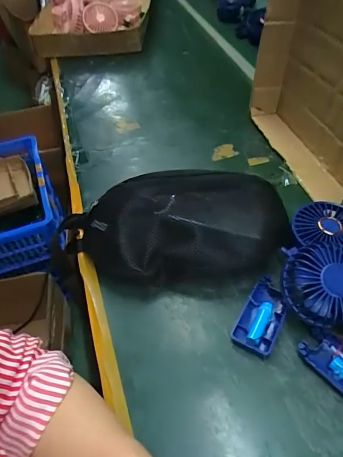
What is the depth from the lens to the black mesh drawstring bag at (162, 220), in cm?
45.7
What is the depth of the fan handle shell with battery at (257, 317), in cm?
40.6
